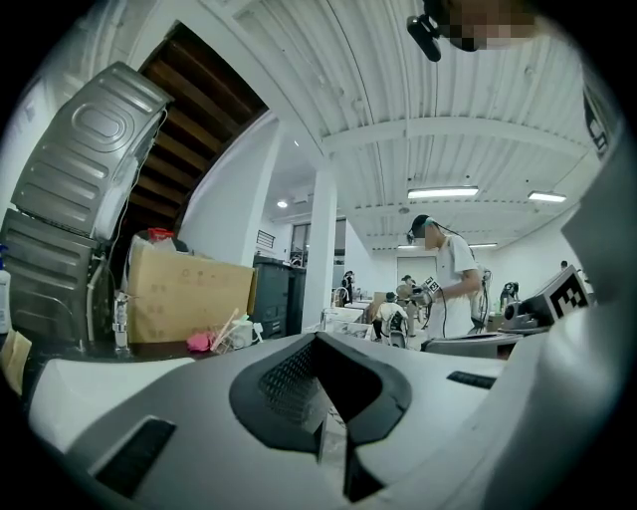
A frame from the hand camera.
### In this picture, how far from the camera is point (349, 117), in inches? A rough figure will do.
50 in.

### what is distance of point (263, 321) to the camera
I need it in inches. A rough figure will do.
It's about 45 in away.

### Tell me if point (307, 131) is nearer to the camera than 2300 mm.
Yes.

